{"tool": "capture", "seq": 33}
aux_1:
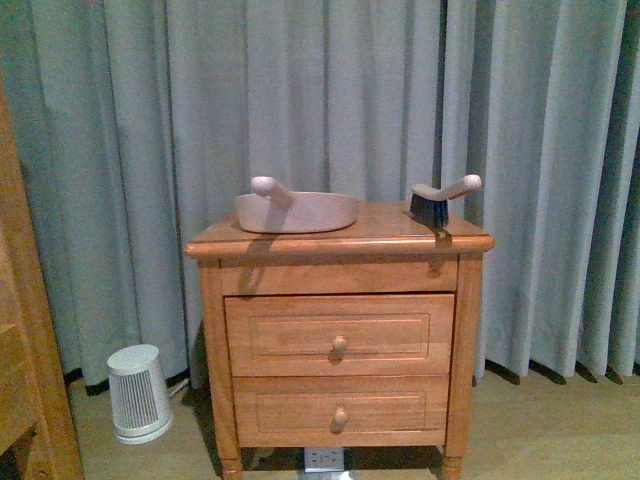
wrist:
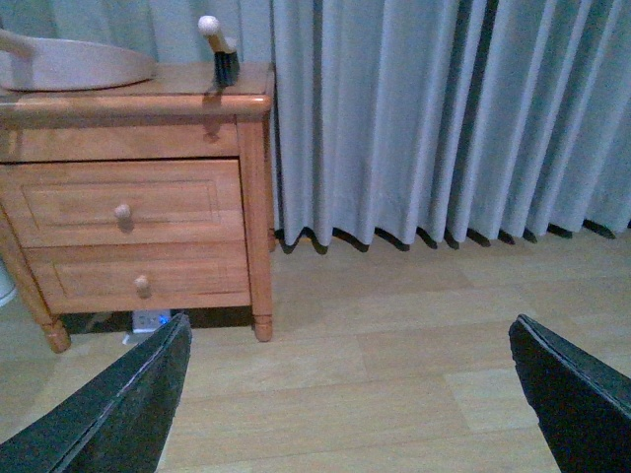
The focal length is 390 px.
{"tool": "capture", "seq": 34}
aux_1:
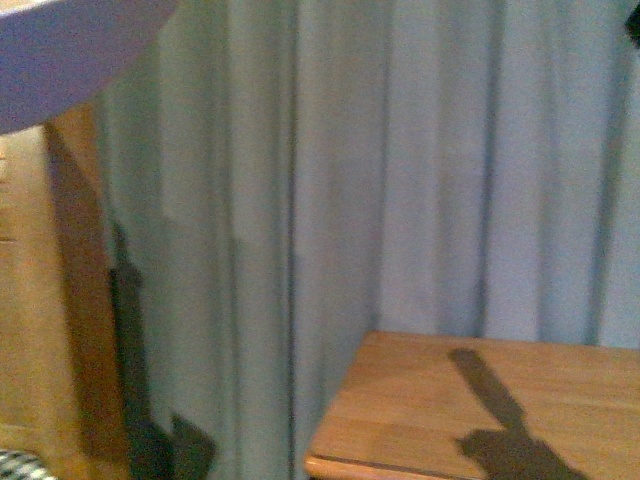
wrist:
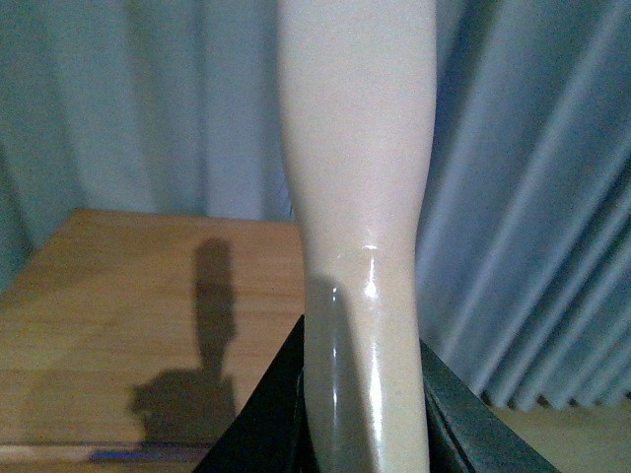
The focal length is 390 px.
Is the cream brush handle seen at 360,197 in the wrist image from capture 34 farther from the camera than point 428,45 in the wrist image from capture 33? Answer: no
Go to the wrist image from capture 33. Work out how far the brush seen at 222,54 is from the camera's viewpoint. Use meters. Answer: 0.606 meters
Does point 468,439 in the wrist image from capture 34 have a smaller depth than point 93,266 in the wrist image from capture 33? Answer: yes
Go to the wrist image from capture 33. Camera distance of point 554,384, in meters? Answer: 0.084 meters
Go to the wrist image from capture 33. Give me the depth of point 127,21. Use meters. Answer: 0.753 meters
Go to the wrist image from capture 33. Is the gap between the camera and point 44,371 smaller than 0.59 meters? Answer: no
